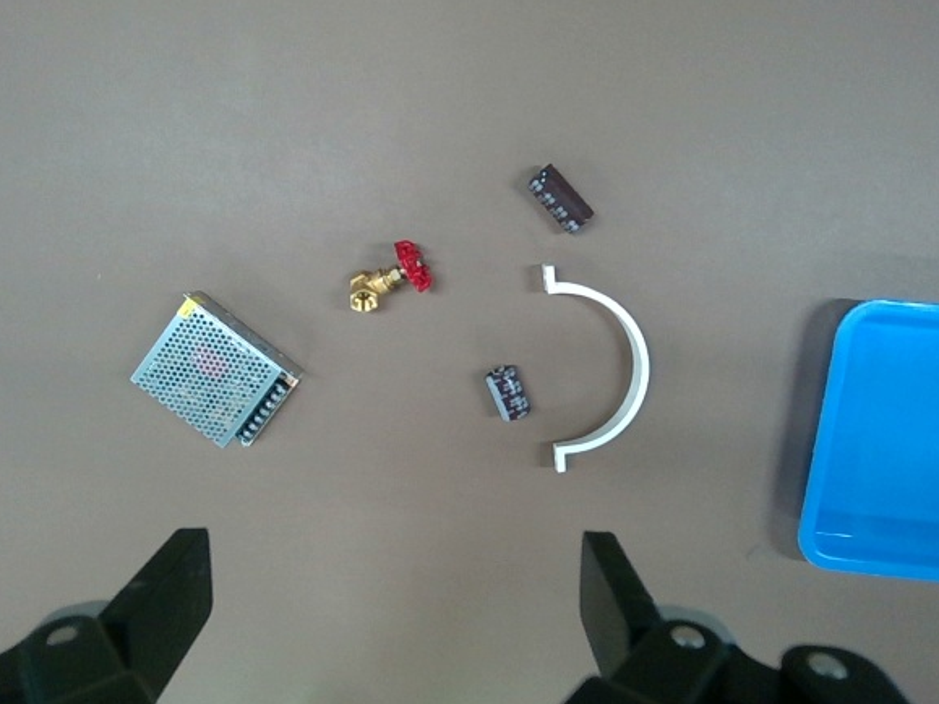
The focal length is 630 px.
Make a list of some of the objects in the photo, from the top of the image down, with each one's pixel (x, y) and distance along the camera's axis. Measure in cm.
brass valve with red handle: [367, 289], 57.5 cm
silver metal power supply: [213, 372], 58.9 cm
white curved handle: [626, 412], 59.5 cm

